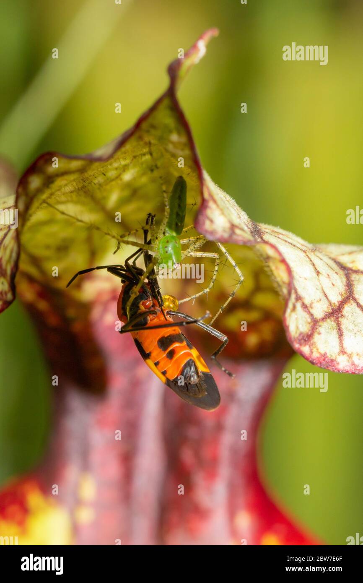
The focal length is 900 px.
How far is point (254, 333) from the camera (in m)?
0.086
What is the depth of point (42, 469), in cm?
9.3
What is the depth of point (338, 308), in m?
0.069
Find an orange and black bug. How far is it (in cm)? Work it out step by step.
Position in the image: (163, 332)
Edge pixels: (117, 264), (213, 407)
Span in the image = sqrt((213 - 117)^2 + (407 - 264)^2) = 172 px
True span ≈ 1.4 cm
Depth = focal length * true span / span in the image = 900 * 1.4 / 172 = 7.3 cm
